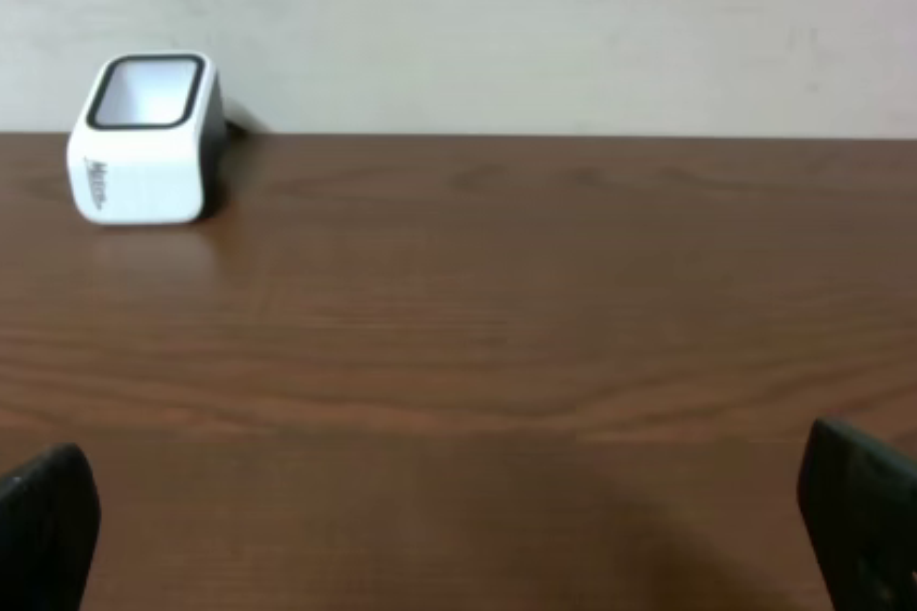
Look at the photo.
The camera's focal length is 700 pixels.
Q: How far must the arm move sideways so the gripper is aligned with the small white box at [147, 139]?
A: 7.4in to the left.
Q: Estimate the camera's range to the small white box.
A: Approx. 17.9in.
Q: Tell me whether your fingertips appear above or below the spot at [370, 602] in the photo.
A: Above.
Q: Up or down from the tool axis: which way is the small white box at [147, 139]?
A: Down.
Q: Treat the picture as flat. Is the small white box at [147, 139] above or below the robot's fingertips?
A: Above.
